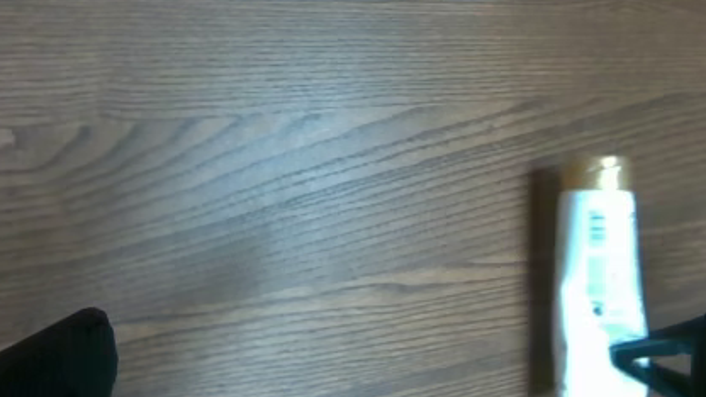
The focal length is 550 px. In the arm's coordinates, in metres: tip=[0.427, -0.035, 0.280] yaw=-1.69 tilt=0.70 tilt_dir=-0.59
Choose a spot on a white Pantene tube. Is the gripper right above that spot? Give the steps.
White Pantene tube: pixel (598, 282)
Where the gripper would land: (236, 260)
Error right in the image ≈ 0.242 m
Error up in the image ≈ -0.015 m
Image right, in the arm's axes = (cos(yaw), sin(yaw)) = (cos(-1.69), sin(-1.69)) = (-0.119, -0.993)
Image up, in the arm's axes = (-sin(yaw), cos(yaw)) = (0.993, -0.119)
Move = error right × image right + error up × image up = 0.242 × (-0.119, -0.993) + (-0.015) × (0.993, -0.119) = (-0.044, -0.239) m
Target = tip + move = (0.427, -0.035) + (-0.044, -0.239) = (0.383, -0.274) m
Length of the move = √((-0.044)² + (-0.239)²) = 0.243 m
Lined up (within 0.02 m)? 0.243 ≥ 0.02, so no
